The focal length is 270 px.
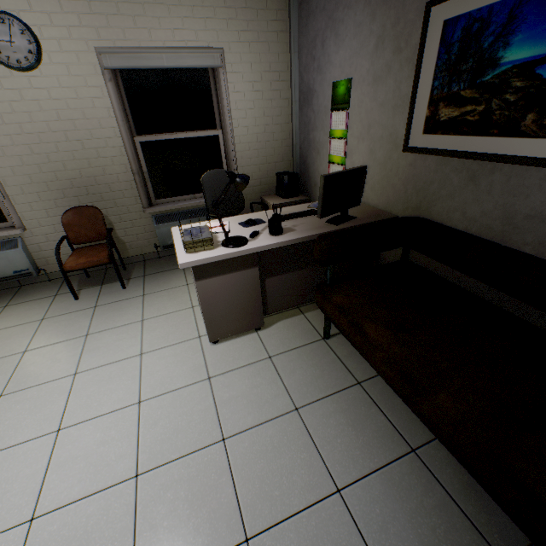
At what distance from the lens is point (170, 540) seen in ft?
4.25

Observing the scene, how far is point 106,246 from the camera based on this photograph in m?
3.36

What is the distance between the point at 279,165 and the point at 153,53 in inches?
77.1

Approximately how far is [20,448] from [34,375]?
0.67 meters

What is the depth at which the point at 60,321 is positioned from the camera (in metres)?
2.84

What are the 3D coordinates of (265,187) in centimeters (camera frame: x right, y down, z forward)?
(-11, -131, 418)

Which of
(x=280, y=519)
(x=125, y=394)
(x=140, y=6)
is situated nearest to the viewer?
(x=280, y=519)

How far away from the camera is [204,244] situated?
201 centimetres

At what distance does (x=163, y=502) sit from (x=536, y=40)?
3002mm

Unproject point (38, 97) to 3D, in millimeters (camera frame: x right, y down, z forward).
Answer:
(-2444, -1830, 2850)

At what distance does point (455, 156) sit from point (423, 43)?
808 millimetres

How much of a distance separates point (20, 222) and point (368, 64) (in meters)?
4.10

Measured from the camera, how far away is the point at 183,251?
2.06 m

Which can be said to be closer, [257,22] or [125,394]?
[125,394]

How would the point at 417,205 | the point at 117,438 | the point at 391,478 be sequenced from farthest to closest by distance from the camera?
the point at 417,205, the point at 117,438, the point at 391,478

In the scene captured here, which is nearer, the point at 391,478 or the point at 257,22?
the point at 391,478

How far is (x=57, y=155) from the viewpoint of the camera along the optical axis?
10.2 feet

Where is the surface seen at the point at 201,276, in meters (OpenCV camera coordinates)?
(-0.53, 0.03, 2.05)

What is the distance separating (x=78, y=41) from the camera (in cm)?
277

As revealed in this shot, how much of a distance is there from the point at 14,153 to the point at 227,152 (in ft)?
7.78

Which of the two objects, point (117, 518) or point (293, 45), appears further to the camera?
point (293, 45)

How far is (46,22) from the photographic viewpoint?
2.64 meters

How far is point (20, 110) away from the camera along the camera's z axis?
2840 millimetres
